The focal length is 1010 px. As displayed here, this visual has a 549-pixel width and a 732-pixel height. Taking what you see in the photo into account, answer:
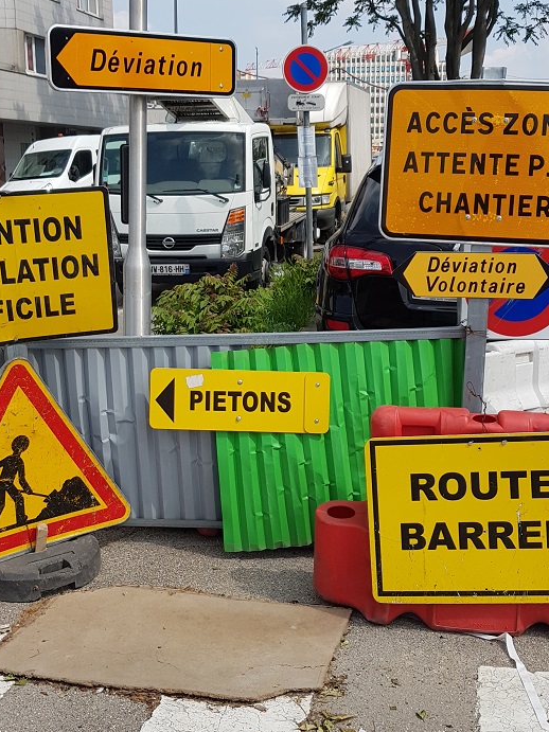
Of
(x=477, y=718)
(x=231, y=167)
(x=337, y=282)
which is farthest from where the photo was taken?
(x=231, y=167)

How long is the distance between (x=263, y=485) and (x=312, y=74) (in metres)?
8.33

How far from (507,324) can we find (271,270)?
8.97m

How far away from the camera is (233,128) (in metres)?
14.1

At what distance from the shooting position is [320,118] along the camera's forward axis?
856 inches

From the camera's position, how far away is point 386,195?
191 inches

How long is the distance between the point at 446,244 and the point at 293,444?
1.41 metres

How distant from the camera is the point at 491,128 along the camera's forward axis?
15.5 ft

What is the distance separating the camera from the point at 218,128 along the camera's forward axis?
14050 millimetres

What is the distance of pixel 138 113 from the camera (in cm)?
610

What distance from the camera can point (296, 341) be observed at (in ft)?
17.0

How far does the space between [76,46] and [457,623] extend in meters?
3.58

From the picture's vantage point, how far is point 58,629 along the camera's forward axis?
442 cm

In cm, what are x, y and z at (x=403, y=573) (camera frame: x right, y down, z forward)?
(55, 89, 432)

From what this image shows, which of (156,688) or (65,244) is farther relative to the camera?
(65,244)

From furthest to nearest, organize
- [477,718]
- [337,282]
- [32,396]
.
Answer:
[337,282] → [32,396] → [477,718]

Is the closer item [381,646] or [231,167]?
[381,646]

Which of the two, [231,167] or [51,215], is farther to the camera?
[231,167]

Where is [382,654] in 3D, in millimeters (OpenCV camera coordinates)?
(447, 1198, 4189)

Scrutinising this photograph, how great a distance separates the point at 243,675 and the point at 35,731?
83 cm

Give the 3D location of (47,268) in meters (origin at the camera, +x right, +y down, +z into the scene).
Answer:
(-1.10, -0.47, 4.88)

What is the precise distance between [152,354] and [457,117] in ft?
6.34

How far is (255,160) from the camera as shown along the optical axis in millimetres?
14456
